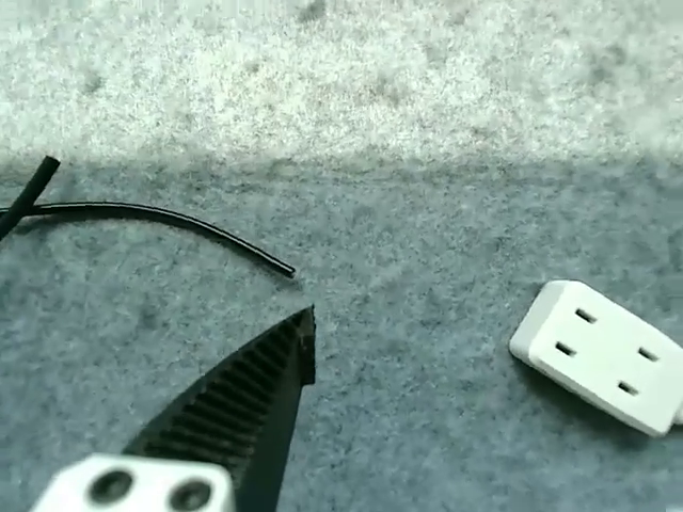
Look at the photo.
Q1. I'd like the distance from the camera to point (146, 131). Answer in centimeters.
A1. roughly 17 cm

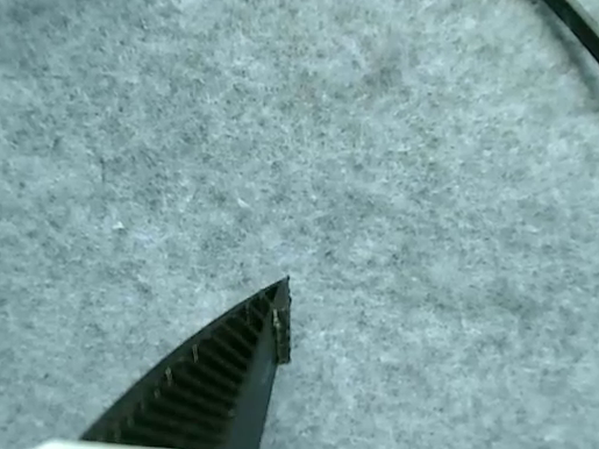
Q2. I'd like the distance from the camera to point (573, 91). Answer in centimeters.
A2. roughly 12 cm

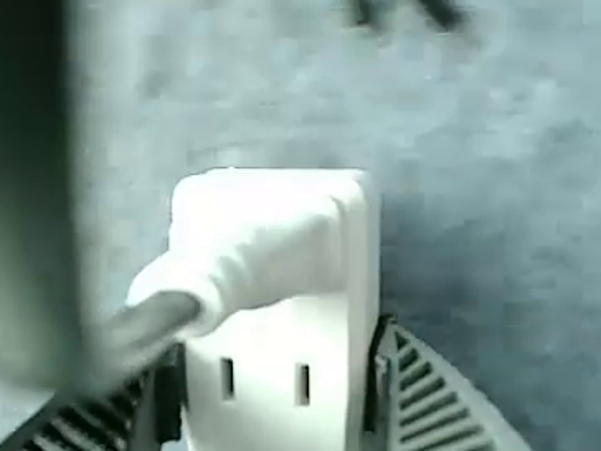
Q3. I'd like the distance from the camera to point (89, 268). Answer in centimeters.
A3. roughly 16 cm

